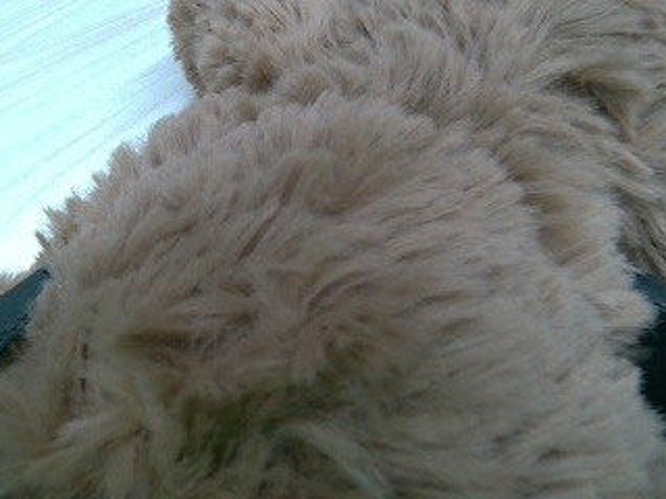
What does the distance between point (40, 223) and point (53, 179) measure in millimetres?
19

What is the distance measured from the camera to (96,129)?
0.170 meters

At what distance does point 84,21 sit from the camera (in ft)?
0.629

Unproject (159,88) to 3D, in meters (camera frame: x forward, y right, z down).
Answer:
(0.182, -0.073, -0.068)

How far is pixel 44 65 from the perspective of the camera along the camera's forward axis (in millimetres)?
180

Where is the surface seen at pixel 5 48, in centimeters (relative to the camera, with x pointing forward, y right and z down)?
(18.0, -14.1, -8.7)

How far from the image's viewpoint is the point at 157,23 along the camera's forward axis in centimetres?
19.7

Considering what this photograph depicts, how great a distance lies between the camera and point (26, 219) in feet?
0.497

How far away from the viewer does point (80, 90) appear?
0.581ft

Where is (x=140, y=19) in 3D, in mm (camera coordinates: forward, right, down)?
(196, -88, -105)

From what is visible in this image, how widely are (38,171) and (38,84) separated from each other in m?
0.044

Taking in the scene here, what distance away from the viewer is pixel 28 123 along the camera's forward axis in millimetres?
167

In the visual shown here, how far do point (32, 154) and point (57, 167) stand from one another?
0.039 feet

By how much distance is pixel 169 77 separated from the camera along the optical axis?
185mm

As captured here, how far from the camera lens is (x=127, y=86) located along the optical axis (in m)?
0.181
